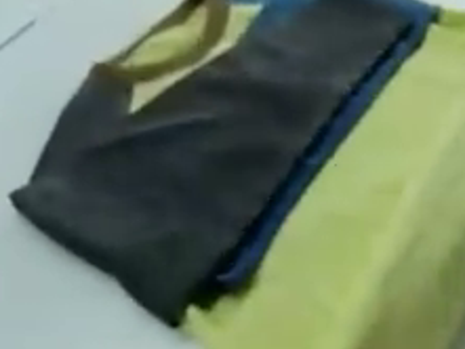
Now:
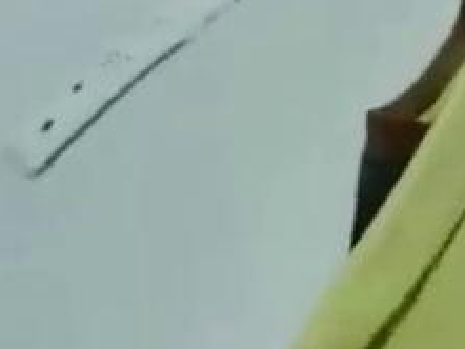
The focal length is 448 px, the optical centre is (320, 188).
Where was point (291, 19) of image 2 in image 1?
[97, 7]
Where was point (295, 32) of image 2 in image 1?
[95, 15]
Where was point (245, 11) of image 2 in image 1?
[78, 0]
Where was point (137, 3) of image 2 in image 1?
out of view
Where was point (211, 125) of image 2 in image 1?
[31, 69]
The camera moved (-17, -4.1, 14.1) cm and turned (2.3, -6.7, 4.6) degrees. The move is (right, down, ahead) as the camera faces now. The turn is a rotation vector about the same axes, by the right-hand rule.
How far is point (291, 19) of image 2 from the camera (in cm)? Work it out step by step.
Match in image 1: (97, 7)
Lens distortion: too large to triangulate
Depth by eye ≈ 27.1 cm
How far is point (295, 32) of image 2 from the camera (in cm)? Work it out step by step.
Match in image 1: (95, 15)
Lens distortion: too large to triangulate
Depth by eye ≈ 26.1 cm
